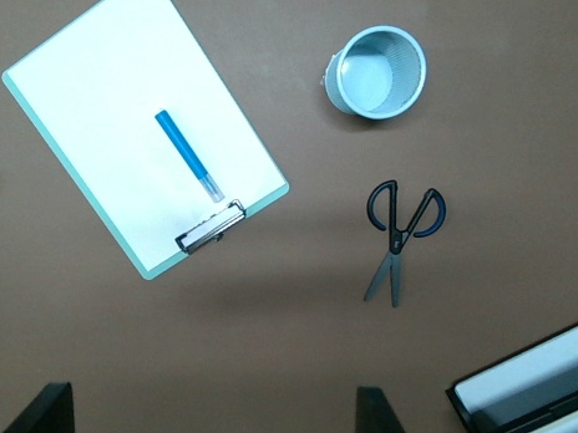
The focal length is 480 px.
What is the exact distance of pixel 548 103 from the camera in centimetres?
60.5

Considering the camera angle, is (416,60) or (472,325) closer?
(416,60)

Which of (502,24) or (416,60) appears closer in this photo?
(416,60)

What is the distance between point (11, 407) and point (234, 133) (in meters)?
0.486

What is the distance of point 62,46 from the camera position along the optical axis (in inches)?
21.86

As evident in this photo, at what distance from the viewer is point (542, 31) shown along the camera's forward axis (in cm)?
58.9

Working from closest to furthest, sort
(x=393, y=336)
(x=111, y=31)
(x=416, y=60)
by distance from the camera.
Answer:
(x=416, y=60) < (x=111, y=31) < (x=393, y=336)

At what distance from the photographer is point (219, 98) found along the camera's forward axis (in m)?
0.577

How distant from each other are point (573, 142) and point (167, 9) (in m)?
0.515

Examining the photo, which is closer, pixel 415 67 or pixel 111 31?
pixel 415 67

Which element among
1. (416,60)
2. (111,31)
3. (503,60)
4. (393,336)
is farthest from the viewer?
(393,336)

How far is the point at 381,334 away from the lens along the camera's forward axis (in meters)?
0.643

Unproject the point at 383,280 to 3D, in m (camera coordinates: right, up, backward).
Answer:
(0.120, -0.083, -0.630)

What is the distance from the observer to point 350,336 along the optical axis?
0.641 meters

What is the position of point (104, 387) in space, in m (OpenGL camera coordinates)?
(-0.252, -0.233, -0.633)

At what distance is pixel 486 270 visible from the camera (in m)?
0.636

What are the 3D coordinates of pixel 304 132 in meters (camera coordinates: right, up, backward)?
(0.018, 0.102, -0.592)

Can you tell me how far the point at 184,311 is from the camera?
62.2 centimetres

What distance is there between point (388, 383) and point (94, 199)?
45.6cm

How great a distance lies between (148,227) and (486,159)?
1.401 ft

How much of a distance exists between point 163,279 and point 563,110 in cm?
53.5

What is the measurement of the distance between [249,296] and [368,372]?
0.191 metres

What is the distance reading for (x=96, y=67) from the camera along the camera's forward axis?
22.11 inches
